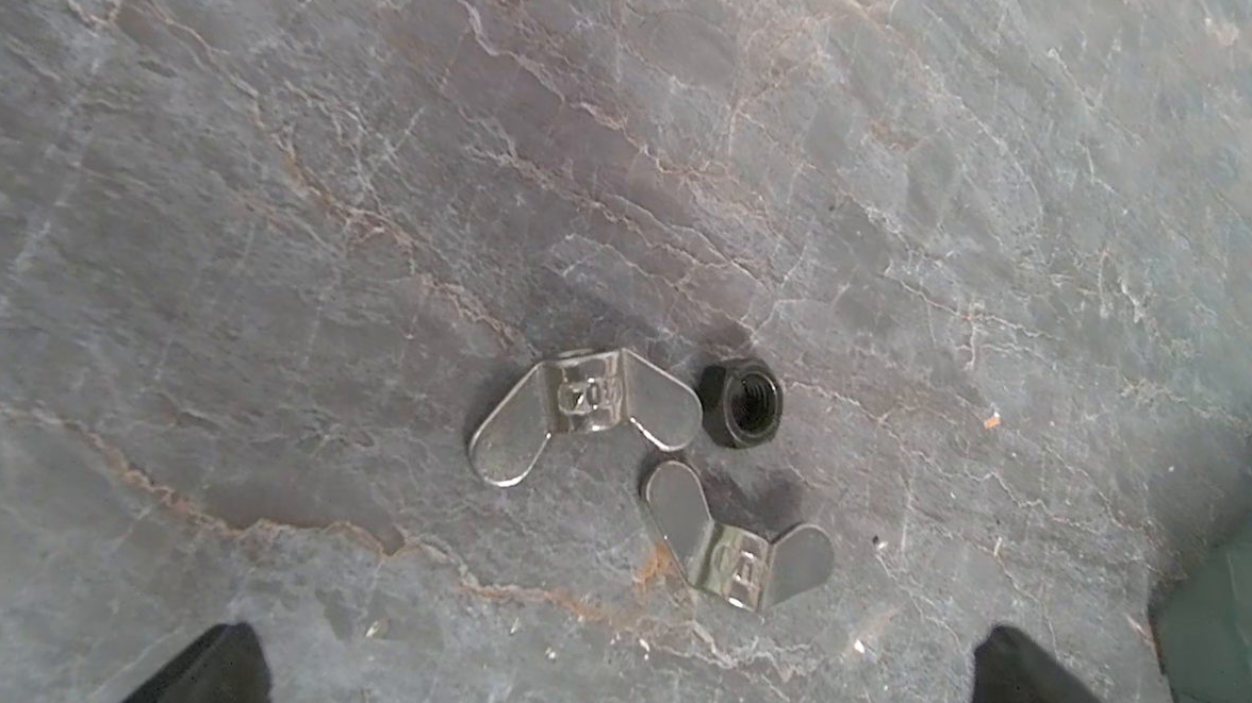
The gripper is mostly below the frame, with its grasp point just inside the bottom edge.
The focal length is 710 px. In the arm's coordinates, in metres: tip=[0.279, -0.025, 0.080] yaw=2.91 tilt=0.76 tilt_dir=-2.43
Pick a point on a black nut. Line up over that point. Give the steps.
Black nut: at (740, 388)
Spot straight below the gripper: (440, 551)
Error right in the image ≈ 0.082 m
Error up in the image ≈ 0.032 m
Image right, in the arm's axes = (cos(yaw), sin(yaw)) = (cos(2.91), sin(2.91)) = (-0.973, 0.230)
Image up, in the arm's axes = (-sin(yaw), cos(yaw)) = (-0.230, -0.973)
Move = error right * image right + error up * image up = 0.082 * (-0.973, 0.230) + 0.032 * (-0.230, -0.973) = (-0.087, -0.012) m
Goal = tip + move = (0.279, -0.025) + (-0.087, -0.012) = (0.192, -0.037) m
Length of the move = sqrt((-0.087)^2 + (-0.012)^2) = 0.088 m
Already lined up (within 0.02 m)? 0.088 >= 0.02, so no
